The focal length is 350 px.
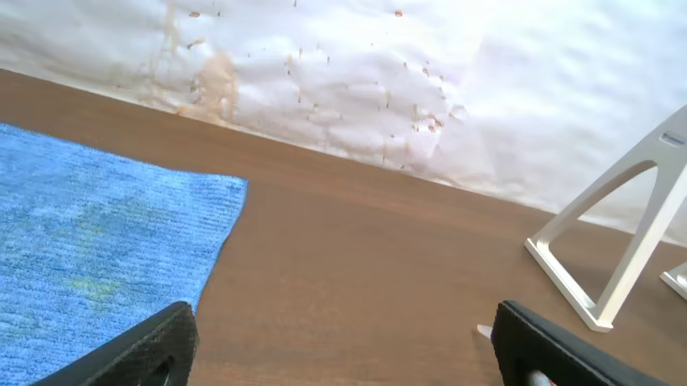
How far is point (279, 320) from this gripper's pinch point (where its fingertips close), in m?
0.212

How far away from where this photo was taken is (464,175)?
0.658 m

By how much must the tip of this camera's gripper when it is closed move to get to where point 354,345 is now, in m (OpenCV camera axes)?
(0.016, 0.092, 0.196)

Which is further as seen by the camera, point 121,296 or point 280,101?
point 280,101

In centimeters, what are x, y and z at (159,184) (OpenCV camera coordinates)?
(-19.6, -1.1, 38.6)

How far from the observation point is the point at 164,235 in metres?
0.325

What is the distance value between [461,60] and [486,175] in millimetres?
224

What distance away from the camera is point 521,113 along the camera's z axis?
0.610 m

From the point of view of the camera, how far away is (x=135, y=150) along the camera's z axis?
434 mm

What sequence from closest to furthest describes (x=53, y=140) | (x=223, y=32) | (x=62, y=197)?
1. (x=62, y=197)
2. (x=53, y=140)
3. (x=223, y=32)

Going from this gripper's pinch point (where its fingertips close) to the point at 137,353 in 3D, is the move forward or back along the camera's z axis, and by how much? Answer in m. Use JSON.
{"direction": "back", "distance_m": 0.022}

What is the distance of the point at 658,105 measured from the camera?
62.4 centimetres

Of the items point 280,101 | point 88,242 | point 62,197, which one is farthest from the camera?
point 280,101

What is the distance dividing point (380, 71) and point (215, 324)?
44.7 centimetres

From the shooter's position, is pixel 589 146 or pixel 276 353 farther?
pixel 589 146

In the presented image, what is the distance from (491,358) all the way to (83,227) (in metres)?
0.389

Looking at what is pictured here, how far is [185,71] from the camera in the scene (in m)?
0.533

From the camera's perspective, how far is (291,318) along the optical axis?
0.296 metres

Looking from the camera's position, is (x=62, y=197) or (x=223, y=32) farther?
(x=223, y=32)

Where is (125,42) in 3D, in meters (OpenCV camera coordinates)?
(-0.310, -0.224, 0.508)

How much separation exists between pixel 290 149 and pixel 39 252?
368 millimetres

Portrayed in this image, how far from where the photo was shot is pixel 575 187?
0.693 meters

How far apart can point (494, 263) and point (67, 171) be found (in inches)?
20.58

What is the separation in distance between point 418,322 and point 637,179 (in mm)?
649

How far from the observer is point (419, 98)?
58.3cm

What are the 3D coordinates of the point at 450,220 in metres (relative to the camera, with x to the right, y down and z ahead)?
(0.178, 0.040, 0.541)

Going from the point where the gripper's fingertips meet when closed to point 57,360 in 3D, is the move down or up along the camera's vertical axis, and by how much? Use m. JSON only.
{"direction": "down", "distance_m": 0.066}
